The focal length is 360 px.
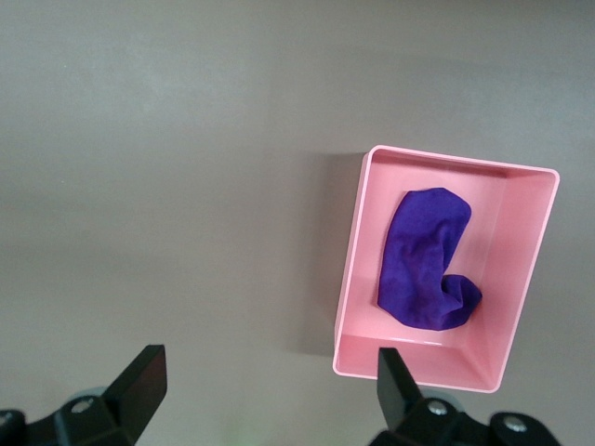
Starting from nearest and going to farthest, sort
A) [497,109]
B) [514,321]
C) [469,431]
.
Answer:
[469,431] < [514,321] < [497,109]

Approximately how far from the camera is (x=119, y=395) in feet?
0.372

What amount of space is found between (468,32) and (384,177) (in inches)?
9.08

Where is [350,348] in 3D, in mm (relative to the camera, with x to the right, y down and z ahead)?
(81, 197, 569)

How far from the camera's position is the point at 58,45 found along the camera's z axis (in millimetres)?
515

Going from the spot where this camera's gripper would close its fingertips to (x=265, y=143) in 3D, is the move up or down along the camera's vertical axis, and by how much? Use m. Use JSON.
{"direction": "up", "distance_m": 0.181}

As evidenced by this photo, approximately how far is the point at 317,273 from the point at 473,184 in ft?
0.909

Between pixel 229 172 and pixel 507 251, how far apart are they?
429mm

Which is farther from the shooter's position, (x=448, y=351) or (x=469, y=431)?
(x=448, y=351)

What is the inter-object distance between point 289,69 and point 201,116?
0.481ft

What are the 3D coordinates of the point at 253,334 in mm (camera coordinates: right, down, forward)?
(-78, 185, 605)

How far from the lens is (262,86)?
52.2 centimetres

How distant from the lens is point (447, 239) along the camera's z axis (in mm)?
551

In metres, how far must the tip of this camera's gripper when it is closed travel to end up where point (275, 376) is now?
0.502

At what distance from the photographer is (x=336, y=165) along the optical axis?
544mm

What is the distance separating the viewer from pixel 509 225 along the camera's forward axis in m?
0.527

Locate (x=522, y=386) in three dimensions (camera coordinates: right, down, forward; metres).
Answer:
(0.386, 0.281, 0.616)

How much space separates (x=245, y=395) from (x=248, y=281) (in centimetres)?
21.5

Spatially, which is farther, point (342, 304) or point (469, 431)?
point (342, 304)

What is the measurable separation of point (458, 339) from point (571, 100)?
0.403 meters

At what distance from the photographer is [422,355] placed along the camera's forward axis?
57.4cm

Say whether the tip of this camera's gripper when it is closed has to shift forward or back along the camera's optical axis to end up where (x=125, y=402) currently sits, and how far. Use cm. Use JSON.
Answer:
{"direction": "back", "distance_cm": 4.9}

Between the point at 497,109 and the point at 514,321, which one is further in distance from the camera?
the point at 497,109

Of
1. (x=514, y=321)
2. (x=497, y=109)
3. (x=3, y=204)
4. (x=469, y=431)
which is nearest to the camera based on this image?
(x=469, y=431)

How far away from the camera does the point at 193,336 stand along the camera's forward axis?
1.994 ft

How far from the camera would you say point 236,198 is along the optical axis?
0.556 metres

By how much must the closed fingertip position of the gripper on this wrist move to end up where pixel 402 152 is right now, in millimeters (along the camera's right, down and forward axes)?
(139, -149, 286)
